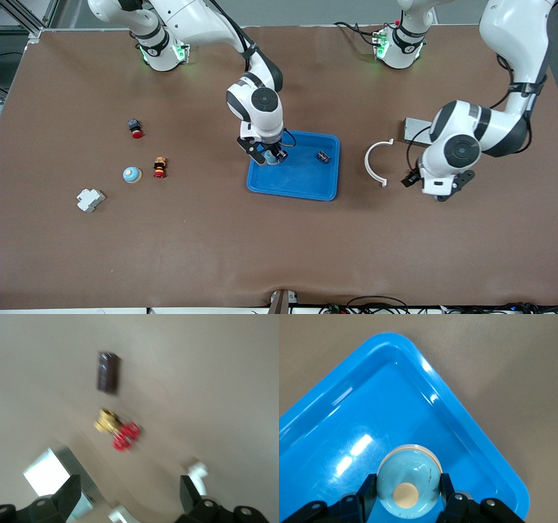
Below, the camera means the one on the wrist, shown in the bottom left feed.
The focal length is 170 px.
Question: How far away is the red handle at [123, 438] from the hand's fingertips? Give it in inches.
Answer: 4.1

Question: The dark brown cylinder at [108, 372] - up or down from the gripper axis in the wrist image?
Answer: up

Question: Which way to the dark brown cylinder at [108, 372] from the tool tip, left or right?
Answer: left

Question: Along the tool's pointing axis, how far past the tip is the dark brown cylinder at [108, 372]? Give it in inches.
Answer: 4.7

